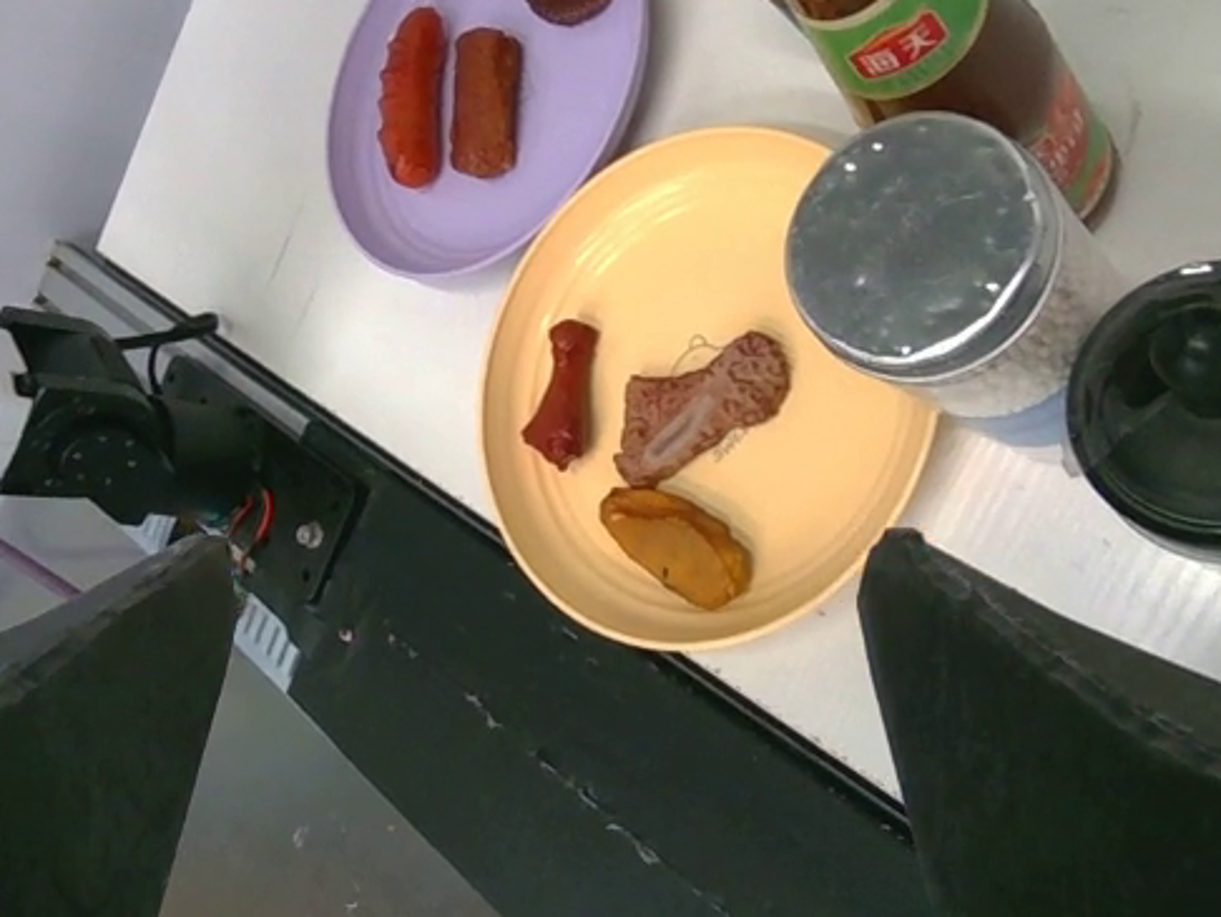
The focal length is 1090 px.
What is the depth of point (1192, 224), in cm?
33.4
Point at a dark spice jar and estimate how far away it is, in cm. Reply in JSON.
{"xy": [928, 36], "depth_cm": 24.6}
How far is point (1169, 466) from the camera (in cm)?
22.5
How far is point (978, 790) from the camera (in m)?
0.109
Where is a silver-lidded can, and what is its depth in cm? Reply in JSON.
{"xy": [950, 277], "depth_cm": 22.5}
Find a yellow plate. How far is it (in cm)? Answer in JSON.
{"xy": [654, 262], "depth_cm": 45.0}
